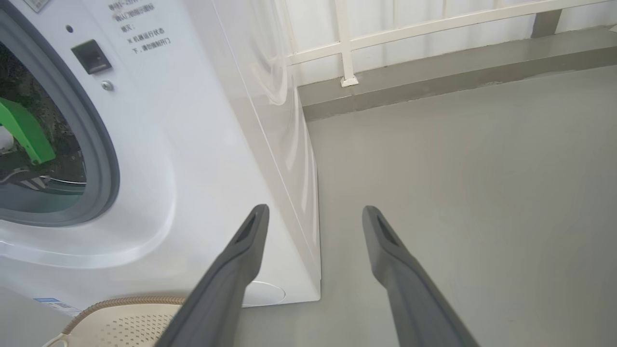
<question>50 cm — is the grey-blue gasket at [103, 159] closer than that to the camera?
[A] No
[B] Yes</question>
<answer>B</answer>
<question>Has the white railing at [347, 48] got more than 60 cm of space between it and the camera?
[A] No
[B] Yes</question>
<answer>B</answer>
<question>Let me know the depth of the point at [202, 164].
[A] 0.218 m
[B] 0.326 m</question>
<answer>A</answer>
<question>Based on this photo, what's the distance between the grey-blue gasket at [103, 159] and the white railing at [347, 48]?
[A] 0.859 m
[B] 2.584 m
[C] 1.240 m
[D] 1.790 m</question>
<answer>A</answer>
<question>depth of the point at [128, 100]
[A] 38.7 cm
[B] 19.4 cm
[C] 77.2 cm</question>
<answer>B</answer>
